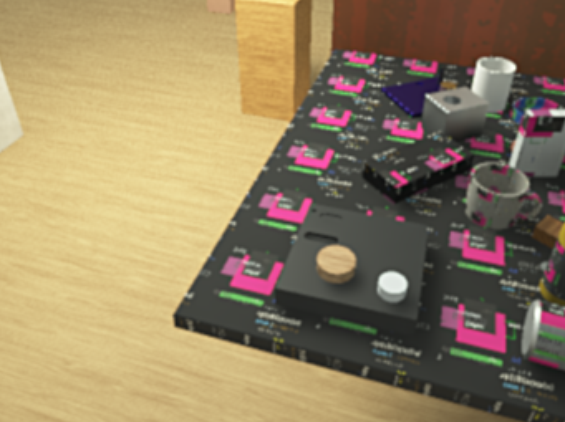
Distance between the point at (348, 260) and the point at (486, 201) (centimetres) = 26.5
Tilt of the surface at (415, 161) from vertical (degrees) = 90
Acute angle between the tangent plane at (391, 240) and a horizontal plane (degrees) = 0
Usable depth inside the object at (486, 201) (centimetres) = 6.7
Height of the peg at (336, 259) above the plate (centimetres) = 1.9
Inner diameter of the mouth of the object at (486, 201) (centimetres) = 8.3
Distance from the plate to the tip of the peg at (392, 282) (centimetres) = 1.7
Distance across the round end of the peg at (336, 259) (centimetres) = 5.4
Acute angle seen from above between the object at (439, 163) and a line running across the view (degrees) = 31
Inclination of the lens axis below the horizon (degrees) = 41
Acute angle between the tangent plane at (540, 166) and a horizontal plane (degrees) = 90
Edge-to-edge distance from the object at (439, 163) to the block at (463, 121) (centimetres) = 1.3
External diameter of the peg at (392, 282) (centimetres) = 3.7
